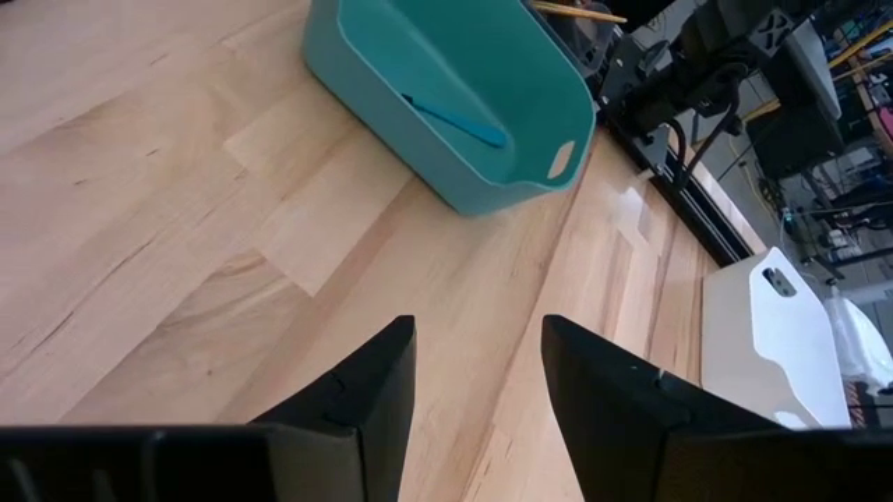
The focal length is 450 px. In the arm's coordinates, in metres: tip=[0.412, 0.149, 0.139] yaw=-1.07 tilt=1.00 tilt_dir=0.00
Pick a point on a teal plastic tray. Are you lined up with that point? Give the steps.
Teal plastic tray: at (461, 53)
Spot straight below the gripper: (279, 405)
Offset right in the picture ≈ 0.095 m
Offset up in the picture ≈ 0.286 m
Picture right, in the arm's axes = (cos(yaw), sin(yaw)) = (cos(-1.07), sin(-1.07)) = (0.480, -0.877)
Picture up, in the arm's axes = (-sin(yaw), cos(yaw)) = (0.877, 0.480)
Move = offset right × picture right + offset up × picture up = 0.095 × (0.480, -0.877) + 0.286 × (0.877, 0.480) = (0.296, 0.054) m
Target = tip + move = (0.412, 0.149) + (0.296, 0.054) = (0.708, 0.203) m
Distance to move = √(0.296² + 0.054²) = 0.301 m
Lined up (within 0.02 m)? 0.301 ≥ 0.02, so no
